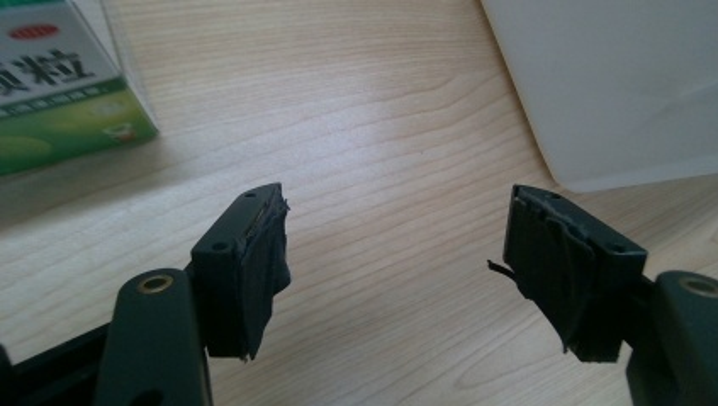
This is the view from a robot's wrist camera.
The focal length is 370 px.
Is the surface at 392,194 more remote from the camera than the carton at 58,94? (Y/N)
Y.
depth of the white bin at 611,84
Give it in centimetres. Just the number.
13.9
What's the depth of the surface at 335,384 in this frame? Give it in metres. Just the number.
0.139
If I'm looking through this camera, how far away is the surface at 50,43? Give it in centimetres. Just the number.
7.6
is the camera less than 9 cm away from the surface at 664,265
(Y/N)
N.
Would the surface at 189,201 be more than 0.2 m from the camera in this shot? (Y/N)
N.
